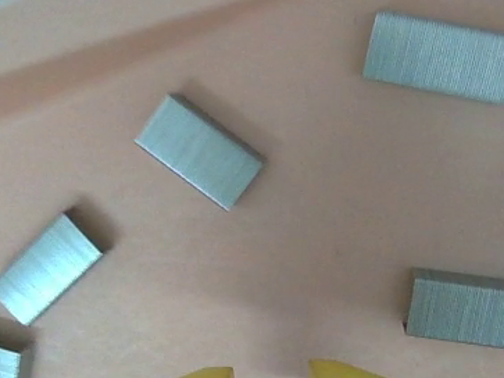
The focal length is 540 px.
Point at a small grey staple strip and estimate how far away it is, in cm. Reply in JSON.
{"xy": [425, 54], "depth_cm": 9.9}
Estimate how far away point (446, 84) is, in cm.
10.0
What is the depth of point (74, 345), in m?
0.127
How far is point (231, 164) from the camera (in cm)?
10.8
